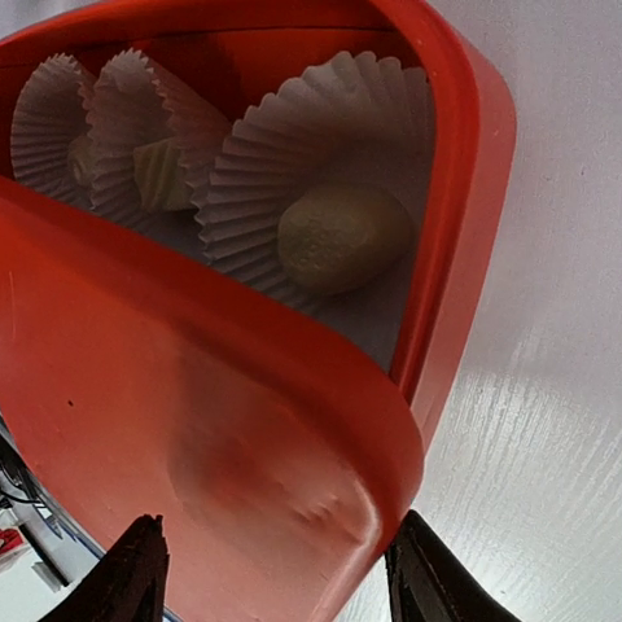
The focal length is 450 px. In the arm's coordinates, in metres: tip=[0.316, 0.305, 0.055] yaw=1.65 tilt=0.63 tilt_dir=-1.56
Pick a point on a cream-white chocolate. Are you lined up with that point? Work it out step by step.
Cream-white chocolate: pixel (342, 233)
Going straight down, the gripper lands at: (274, 538)
Offset right in the picture ≈ -0.009 m (measured parallel to the ground, though from here the point appears right of the landing spot)
Offset up in the picture ≈ 0.060 m
Picture right, in the arm's axes = (cos(yaw), sin(yaw)) = (cos(1.65), sin(1.65)) = (-0.079, 0.997)
Picture up, in the arm's axes = (-sin(yaw), cos(yaw)) = (-0.997, -0.079)
Move = offset right · picture right + offset up · picture up = -0.009 · (-0.079, 0.997) + 0.060 · (-0.997, -0.079) = (-0.059, -0.014) m
New position = tip + move = (0.316, 0.305) + (-0.059, -0.014) = (0.257, 0.291) m
Distance to move = √((-0.059)² + (-0.014)²) = 0.061 m
Lined up (within 0.02 m)? 0.061 ≥ 0.02, so no
